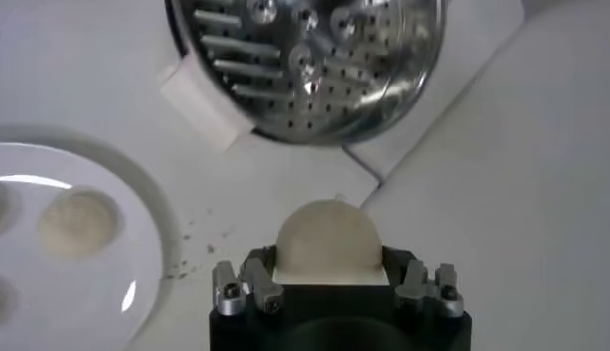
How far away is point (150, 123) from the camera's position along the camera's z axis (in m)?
0.463

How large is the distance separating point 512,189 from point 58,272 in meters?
0.666

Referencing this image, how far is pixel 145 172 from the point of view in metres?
0.467

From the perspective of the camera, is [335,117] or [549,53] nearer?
[335,117]

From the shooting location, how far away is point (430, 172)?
585 mm

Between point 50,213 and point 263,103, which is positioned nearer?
point 263,103

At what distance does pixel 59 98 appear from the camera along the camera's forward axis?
419 mm

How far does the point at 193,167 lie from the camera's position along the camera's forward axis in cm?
49.2

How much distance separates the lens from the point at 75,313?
44.3 cm

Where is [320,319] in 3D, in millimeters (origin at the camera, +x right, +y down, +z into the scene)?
(7, 61, 140)

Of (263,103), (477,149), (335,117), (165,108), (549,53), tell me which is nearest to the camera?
(263,103)

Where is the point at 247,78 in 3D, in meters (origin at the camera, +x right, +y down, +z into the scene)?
(-0.063, -0.106, 0.367)

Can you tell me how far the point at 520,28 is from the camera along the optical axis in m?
0.765

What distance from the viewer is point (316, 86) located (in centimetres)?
40.2

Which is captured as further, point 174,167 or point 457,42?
point 457,42

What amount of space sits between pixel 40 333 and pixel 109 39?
0.389 meters

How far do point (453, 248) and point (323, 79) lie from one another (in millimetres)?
329

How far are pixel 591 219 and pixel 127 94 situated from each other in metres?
0.741

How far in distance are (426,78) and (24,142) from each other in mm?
485

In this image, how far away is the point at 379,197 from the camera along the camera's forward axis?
0.611 meters

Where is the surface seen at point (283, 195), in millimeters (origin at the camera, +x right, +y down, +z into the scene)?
(-36, 33, 555)

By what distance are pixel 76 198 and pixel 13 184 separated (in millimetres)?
64

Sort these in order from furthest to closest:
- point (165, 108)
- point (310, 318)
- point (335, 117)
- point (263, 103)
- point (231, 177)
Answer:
point (231, 177), point (165, 108), point (335, 117), point (263, 103), point (310, 318)
